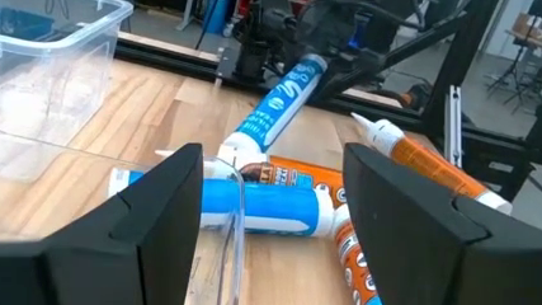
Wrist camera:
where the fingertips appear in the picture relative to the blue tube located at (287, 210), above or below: above
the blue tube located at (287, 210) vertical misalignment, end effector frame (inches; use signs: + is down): 7
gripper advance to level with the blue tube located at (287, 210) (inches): 9
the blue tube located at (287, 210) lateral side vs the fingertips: right
